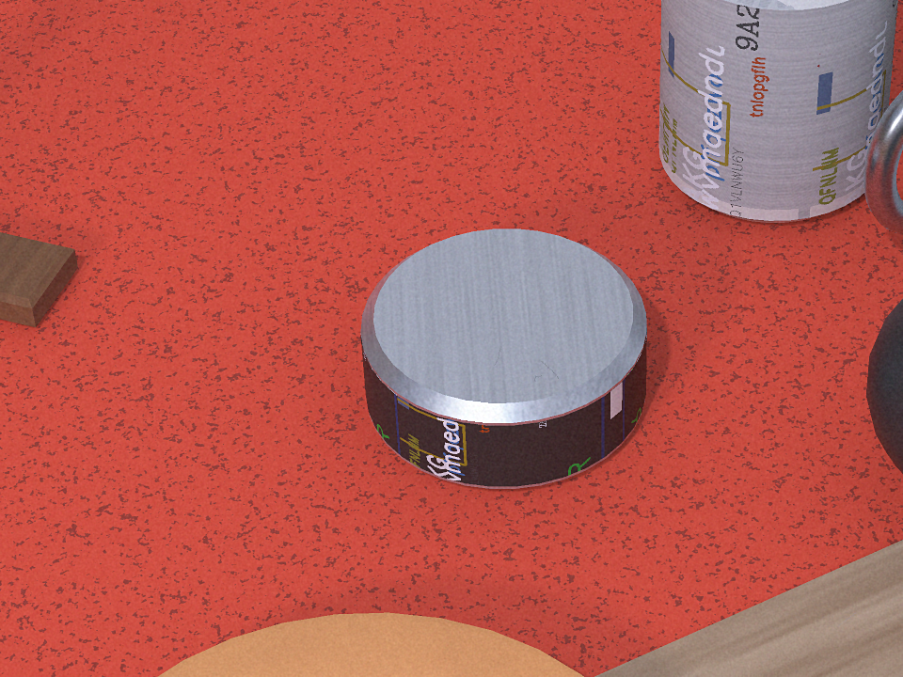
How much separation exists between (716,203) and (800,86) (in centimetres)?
5.7

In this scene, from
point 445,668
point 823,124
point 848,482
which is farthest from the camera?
point 823,124

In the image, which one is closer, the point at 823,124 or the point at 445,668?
the point at 445,668

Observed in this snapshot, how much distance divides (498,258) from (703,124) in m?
0.09

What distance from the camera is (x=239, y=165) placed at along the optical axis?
914 millimetres

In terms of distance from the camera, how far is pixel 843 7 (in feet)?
2.69

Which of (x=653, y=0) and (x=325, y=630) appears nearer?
(x=325, y=630)

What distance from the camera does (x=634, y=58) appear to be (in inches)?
37.38

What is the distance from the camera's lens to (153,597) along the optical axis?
0.77 m

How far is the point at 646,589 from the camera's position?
0.77 meters

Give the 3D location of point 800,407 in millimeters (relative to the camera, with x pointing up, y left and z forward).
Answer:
(-21, -105, 818)

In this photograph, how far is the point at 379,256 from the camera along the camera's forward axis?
877 millimetres

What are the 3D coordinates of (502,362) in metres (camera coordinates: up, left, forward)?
(-0.007, -0.015, 0.787)

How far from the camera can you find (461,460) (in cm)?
78.7

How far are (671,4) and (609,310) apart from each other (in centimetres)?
10.8

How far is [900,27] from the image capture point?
957 millimetres

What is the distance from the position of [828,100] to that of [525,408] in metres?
0.15

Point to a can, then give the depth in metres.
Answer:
(504, 358), 0.788 metres
